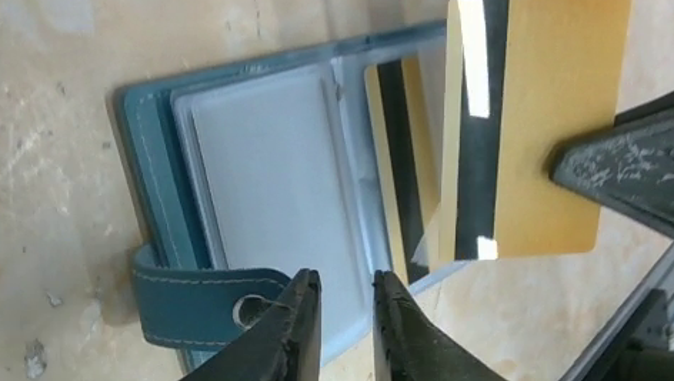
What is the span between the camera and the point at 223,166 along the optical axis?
0.564 feet

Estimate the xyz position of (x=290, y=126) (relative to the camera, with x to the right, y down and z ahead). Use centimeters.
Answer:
(-1.4, -2.0, 19.0)

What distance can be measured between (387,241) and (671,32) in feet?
1.35

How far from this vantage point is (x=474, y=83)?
0.18 metres

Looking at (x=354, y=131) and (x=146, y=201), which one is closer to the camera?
(x=146, y=201)

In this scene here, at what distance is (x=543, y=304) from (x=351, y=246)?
7.37 inches

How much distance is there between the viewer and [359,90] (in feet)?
0.70

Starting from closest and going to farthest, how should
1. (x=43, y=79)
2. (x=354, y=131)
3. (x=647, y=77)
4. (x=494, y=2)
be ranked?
(x=43, y=79) → (x=494, y=2) → (x=354, y=131) → (x=647, y=77)

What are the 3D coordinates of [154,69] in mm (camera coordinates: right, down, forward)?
(-49, -33, 168)

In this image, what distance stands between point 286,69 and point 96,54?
0.06 meters

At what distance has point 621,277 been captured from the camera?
1.464 feet

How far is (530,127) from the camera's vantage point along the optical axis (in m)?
0.19

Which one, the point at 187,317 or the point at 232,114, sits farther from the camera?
the point at 232,114

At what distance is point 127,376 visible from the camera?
0.543ft

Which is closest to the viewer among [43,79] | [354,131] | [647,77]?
[43,79]

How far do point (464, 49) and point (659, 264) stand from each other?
418mm

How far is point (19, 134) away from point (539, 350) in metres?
0.30

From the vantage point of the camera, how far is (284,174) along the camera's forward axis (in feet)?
0.62

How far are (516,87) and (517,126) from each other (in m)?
0.01

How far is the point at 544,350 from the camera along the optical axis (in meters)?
0.36

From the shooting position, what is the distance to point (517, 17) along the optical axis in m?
0.17

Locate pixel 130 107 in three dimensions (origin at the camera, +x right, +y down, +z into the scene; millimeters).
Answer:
(-52, -21, 157)

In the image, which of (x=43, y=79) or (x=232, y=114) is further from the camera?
(x=232, y=114)
